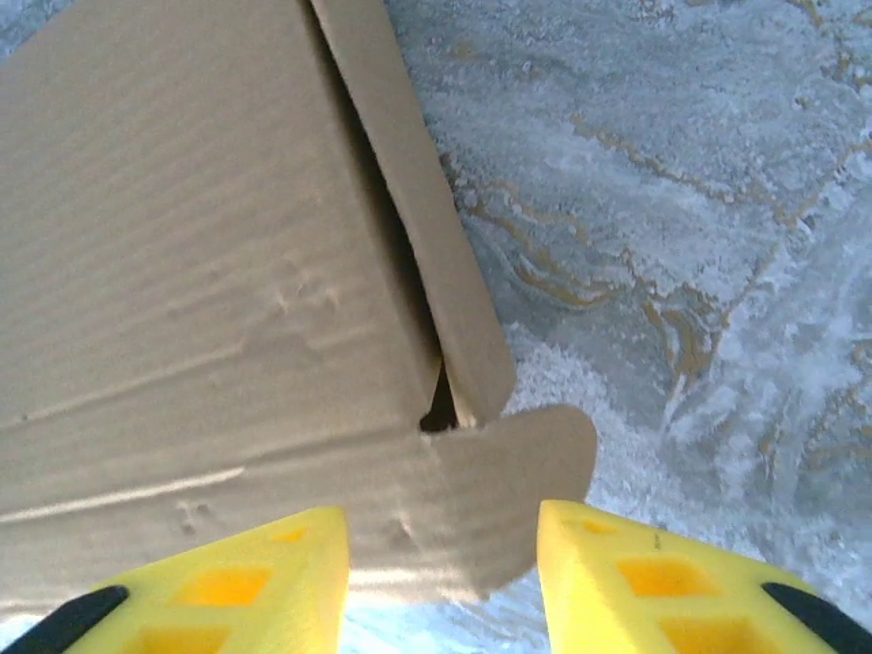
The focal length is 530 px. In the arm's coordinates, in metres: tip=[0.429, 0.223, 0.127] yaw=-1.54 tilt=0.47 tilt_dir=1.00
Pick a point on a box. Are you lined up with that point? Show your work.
Box: pixel (250, 327)
Going straight down, the gripper lands at: (557, 372)
Error right in the image ≈ -0.084 m
Error up in the image ≈ 0.023 m
Image right, in the arm's axes = (cos(yaw), sin(yaw)) = (cos(-1.54), sin(-1.54)) = (0.031, -1.000)
Image up, in the arm's axes = (-sin(yaw), cos(yaw)) = (1.000, 0.031)
Move = error right × image right + error up × image up = -0.084 × (0.031, -1.000) + 0.023 × (1.000, 0.031) = (0.020, 0.085) m
Goal = tip + move = (0.429, 0.223) + (0.020, 0.085) = (0.449, 0.308) m
Length of the move = √(0.020² + 0.085²) = 0.087 m
Lined up (within 0.02 m)? 0.087 ≥ 0.02, so no
